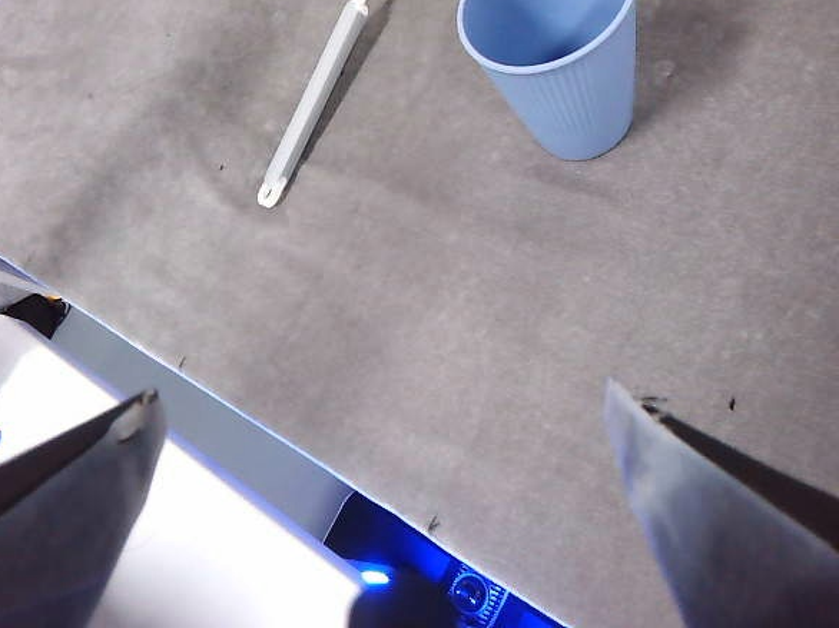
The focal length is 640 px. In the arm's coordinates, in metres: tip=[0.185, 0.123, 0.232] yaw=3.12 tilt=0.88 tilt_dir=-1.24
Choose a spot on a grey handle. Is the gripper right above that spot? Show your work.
Grey handle: pixel (354, 16)
Going straight down, the gripper lands at: (566, 514)
Offset right in the picture ≈ -0.113 m
Offset up in the picture ≈ 0.353 m
Picture right, in the arm's axes = (cos(yaw), sin(yaw)) = (cos(3.12), sin(3.12)) = (-1.000, 0.022)
Picture up, in the arm's axes = (-sin(yaw), cos(yaw)) = (-0.022, -1.000)
Move = offset right × picture right + offset up × picture up = -0.113 × (-1.000, 0.022) + 0.353 × (-0.022, -1.000) = (0.105, -0.355) m
Target = tip + move = (0.185, 0.123) + (0.105, -0.355) = (0.290, -0.232) m
Distance to move = √(0.105² + (-0.355)²) = 0.370 m
Lined up (within 0.02 m)? 0.370 ≥ 0.02, so no
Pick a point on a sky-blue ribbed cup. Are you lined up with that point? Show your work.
Sky-blue ribbed cup: pixel (547, 6)
Going straight down, the gripper lands at: (566, 514)
Offset right in the picture ≈ 0.030 m, ignoring height (the point only appears left of the landing spot because of the viewpoint)
Offset up in the picture ≈ 0.254 m
Picture right, in the arm's axes = (cos(yaw), sin(yaw)) = (cos(3.12), sin(3.12)) = (-1.000, 0.022)
Picture up, in the arm's axes = (-sin(yaw), cos(yaw)) = (-0.022, -1.000)
Move = offset right × picture right + offset up × picture up = 0.030 × (-1.000, 0.022) + 0.254 × (-0.022, -1.000) = (-0.036, -0.253) m
Target = tip + move = (0.185, 0.123) + (-0.036, -0.253) = (0.149, -0.130) m
Distance to move = √((-0.036)² + (-0.253)²) = 0.256 m
Lined up (within 0.02 m)? 0.256 ≥ 0.02, so no
